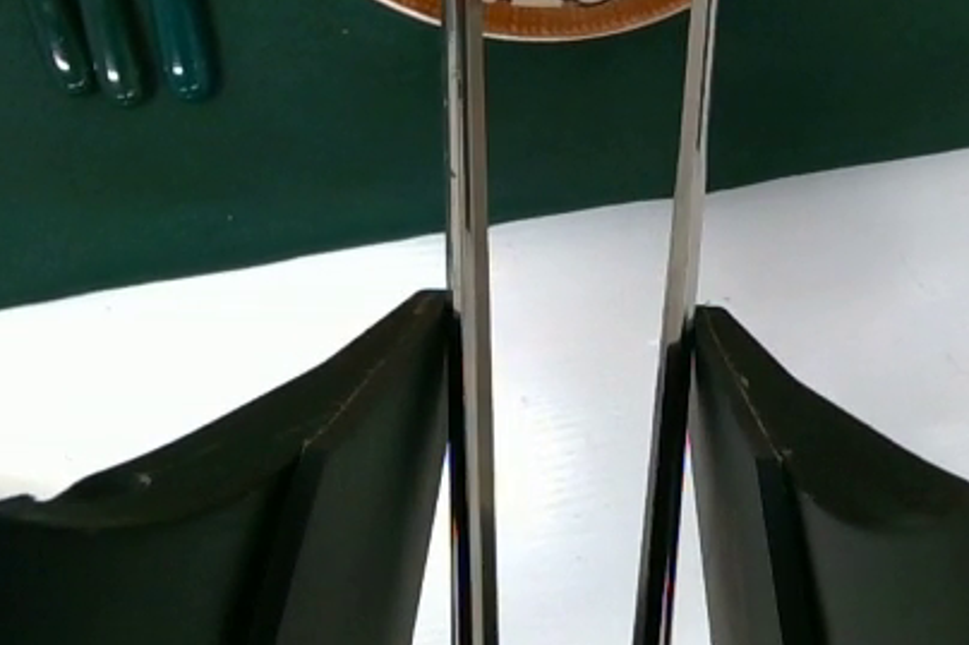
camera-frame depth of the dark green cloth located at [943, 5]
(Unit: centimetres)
~34.6 centimeters
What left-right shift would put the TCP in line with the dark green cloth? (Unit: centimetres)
12.9 centimeters right
